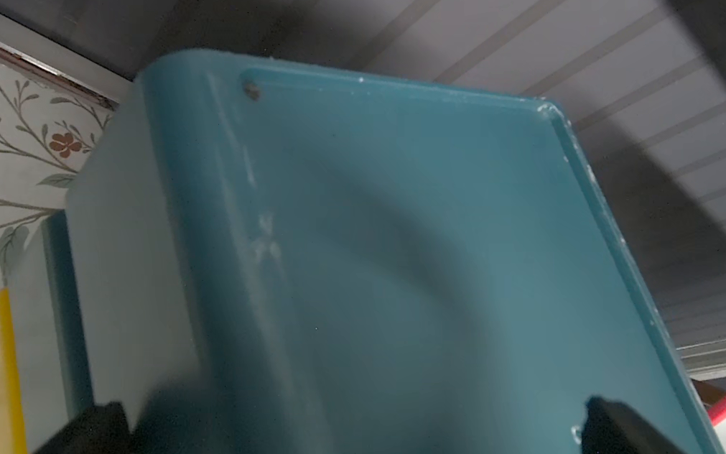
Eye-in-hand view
| distance camera to the surface at (187,376) (mm) | 84 |
| the surface at (520,386) observed depth (mm) | 125 |
| viewer distance to the surface at (489,366) (mm) | 119 |
| the surface at (509,3) camera depth (mm) | 288 |
